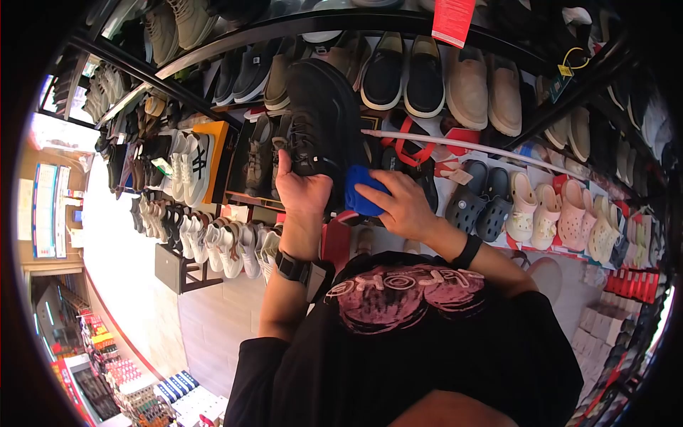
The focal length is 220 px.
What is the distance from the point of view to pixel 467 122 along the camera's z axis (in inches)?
16.34

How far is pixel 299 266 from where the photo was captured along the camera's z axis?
0.32 meters

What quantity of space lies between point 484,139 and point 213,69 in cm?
105.8

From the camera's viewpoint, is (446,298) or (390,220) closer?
(446,298)

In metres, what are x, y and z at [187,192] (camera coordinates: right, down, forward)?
(-0.586, -0.094, 0.619)

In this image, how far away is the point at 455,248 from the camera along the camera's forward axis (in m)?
0.33

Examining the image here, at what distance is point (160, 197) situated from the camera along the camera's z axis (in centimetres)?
104.2

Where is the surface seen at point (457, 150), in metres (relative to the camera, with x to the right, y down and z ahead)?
(0.331, -0.211, 0.598)

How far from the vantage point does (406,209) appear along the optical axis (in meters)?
0.32

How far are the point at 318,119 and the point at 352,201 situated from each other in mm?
136

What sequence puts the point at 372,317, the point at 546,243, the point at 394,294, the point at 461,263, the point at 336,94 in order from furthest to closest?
the point at 546,243, the point at 461,263, the point at 336,94, the point at 394,294, the point at 372,317

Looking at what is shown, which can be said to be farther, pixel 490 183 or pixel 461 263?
pixel 490 183

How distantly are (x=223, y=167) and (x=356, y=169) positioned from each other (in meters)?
0.66

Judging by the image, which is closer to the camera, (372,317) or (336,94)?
(372,317)

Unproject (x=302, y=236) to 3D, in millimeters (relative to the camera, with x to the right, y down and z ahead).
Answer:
(-71, 25, 312)

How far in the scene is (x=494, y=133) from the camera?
1.915 ft

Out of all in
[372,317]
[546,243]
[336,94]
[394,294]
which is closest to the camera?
[372,317]

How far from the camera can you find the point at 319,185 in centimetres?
31.5

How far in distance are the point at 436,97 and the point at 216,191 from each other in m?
0.80

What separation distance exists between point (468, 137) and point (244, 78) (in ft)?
2.33

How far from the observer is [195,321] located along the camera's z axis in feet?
4.83

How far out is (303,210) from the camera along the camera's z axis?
0.31 meters

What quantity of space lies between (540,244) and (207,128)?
1.35 metres
